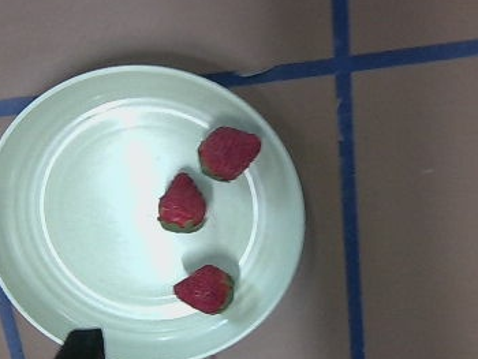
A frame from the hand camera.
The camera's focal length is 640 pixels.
measured fingertip distance to the plate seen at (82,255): 281 millimetres
the small red strawberry seen at (206,290) forward separation from the fingertips along the gripper's axis: 229 millimetres
side offset from the jaws to the small red strawberry seen at (206,290): 44 millimetres left
